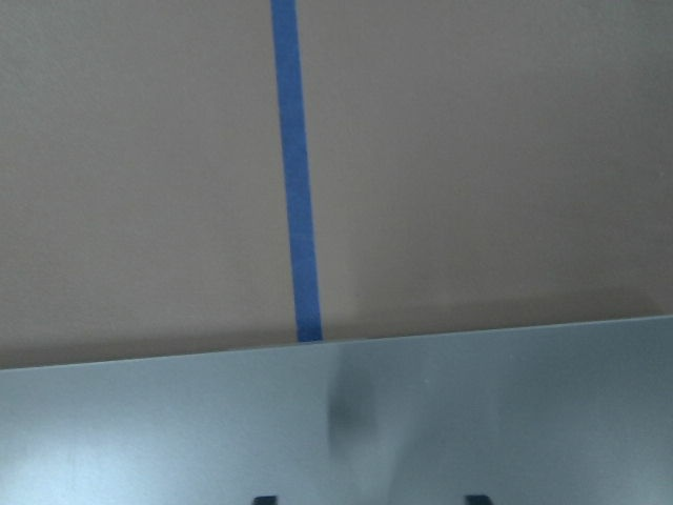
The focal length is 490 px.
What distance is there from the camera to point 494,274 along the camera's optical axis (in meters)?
0.197

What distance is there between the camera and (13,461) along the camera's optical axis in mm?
190

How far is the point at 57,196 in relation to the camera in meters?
0.197

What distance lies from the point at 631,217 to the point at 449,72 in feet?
0.308

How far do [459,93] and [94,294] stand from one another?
16.8 centimetres

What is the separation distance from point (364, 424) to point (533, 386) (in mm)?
68

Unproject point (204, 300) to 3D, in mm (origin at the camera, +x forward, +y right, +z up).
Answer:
(197, -53, -18)

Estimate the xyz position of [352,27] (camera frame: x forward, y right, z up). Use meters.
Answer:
(0.197, 0.006, 0.092)

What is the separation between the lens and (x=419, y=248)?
0.647 feet

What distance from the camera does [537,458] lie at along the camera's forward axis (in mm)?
190

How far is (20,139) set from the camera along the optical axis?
0.196 metres

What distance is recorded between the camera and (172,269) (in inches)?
7.76

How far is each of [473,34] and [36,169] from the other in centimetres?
18.5

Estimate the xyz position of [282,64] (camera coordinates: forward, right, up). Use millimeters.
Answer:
(197, -22, 77)

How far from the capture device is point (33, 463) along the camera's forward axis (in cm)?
19.1

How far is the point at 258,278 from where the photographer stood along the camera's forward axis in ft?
0.646

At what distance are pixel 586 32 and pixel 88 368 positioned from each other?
0.787 ft

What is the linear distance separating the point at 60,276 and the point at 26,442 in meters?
0.066
